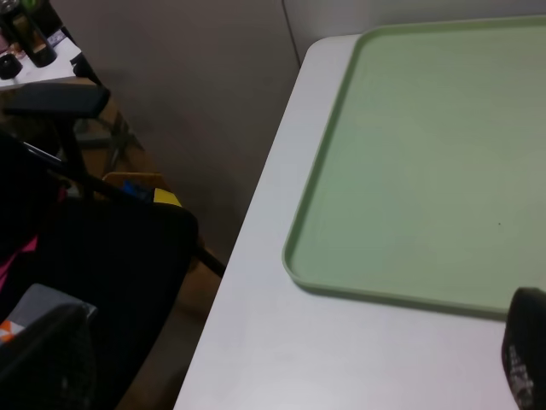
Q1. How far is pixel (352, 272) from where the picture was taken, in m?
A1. The depth is 0.401 m.

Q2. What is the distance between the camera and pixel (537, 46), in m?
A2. It's 0.505 m away.

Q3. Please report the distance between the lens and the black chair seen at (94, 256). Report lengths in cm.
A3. Its depth is about 82.2 cm.

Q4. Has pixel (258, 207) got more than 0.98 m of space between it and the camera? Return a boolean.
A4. false

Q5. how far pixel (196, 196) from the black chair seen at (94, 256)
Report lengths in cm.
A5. The distance is about 28.3 cm.

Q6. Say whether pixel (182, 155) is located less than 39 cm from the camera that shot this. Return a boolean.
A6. false

